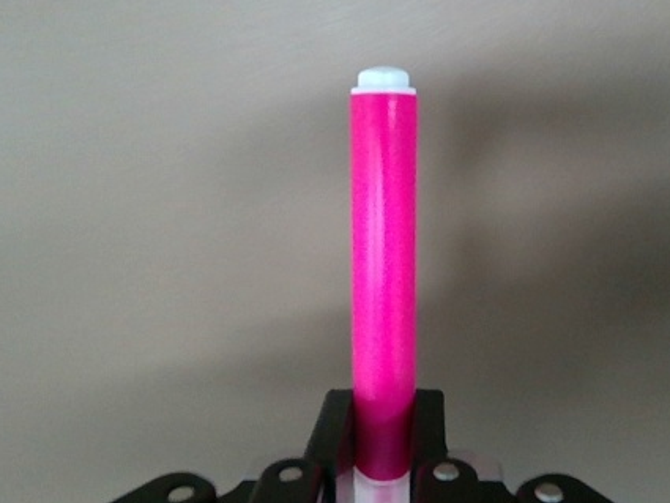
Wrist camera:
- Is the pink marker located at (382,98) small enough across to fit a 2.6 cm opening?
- Yep
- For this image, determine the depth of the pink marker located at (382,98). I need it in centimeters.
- 13 cm
